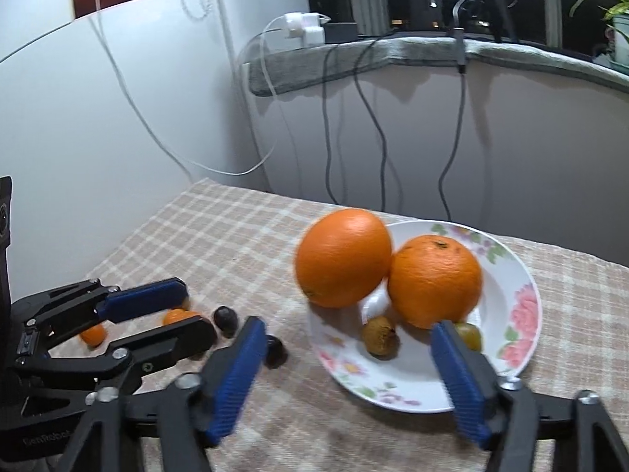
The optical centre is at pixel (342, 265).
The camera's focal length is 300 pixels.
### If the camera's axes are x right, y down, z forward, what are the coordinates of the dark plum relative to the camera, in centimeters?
[-5.4, 8.0, 21.4]

